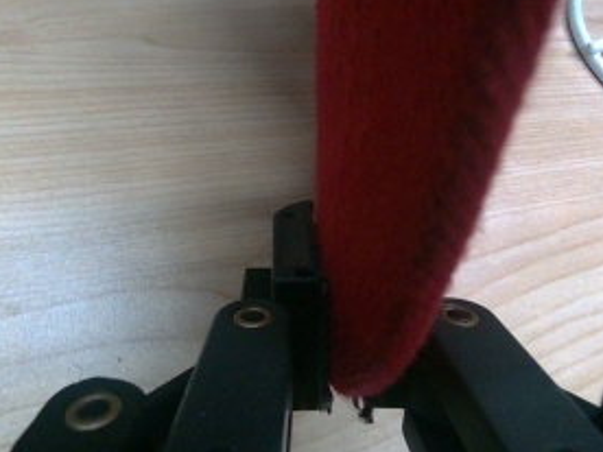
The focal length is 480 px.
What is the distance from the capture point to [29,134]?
0.466 feet

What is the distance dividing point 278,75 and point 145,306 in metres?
0.10

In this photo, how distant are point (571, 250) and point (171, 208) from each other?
0.429 ft

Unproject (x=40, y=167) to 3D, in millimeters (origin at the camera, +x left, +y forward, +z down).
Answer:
(77, 137, -17)

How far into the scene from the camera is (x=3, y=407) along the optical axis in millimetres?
106

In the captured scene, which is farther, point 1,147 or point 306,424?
point 1,147

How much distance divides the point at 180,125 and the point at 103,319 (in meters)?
0.07

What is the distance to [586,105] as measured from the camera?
0.20 meters

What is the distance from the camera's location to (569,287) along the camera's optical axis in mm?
153

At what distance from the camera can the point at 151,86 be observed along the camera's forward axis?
0.527 feet

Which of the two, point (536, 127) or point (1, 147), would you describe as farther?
point (536, 127)

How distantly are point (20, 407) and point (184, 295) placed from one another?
45mm

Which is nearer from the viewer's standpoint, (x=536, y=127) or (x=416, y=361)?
(x=416, y=361)

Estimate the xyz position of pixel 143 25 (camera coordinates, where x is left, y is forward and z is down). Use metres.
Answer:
(0.059, 0.174, -0.075)

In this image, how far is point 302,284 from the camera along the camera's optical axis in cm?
8.0

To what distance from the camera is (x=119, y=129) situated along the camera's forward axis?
14.9cm

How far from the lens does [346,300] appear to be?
7.9 centimetres
